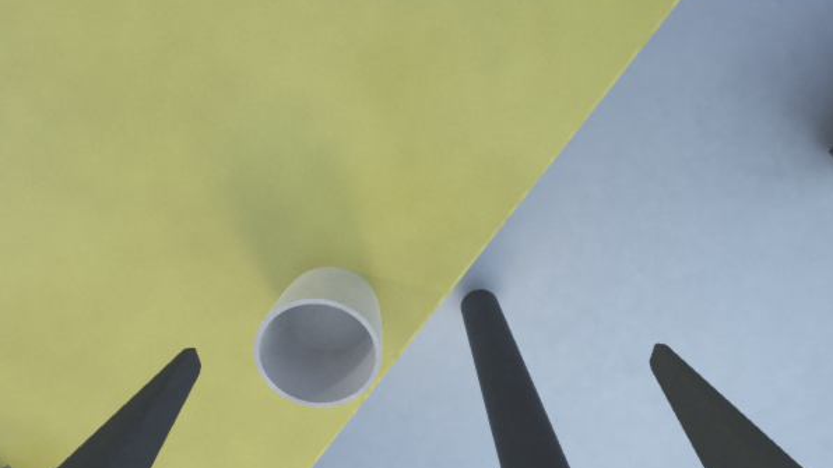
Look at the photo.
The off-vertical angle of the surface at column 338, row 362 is 5 degrees.
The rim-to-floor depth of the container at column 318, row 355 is 1.2 in.
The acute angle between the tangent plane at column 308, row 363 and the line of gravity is 5 degrees.
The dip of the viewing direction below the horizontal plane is 72 degrees.
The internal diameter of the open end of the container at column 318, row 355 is 1.5 in.
